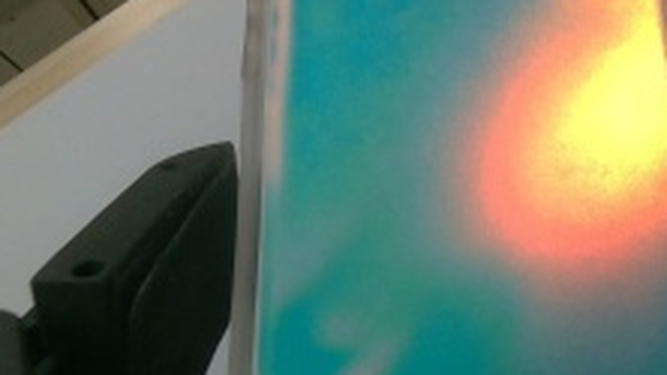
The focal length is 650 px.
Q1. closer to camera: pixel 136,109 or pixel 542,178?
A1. pixel 542,178

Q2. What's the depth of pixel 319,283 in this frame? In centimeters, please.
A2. about 8.6 centimetres

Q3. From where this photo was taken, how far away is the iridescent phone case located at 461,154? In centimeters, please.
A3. about 8.7 centimetres

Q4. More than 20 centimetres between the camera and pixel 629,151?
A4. nope

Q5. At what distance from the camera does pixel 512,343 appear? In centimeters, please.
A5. about 8.2 centimetres

